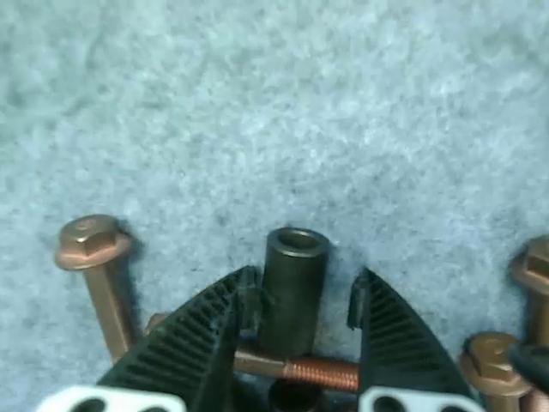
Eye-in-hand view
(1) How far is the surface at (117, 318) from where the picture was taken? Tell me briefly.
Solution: About 0.122 m.
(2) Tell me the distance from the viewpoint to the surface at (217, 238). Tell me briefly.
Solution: About 0.120 m from the camera.
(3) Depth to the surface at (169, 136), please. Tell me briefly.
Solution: Somewhere near 0.109 m.
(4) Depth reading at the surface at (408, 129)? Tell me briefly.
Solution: 0.104 m.
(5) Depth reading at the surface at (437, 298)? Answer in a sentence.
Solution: That's 0.123 m.
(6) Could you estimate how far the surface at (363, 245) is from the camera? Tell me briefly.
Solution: Roughly 0.118 m.
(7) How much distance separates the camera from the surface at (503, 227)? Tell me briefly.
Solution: About 0.112 m from the camera.
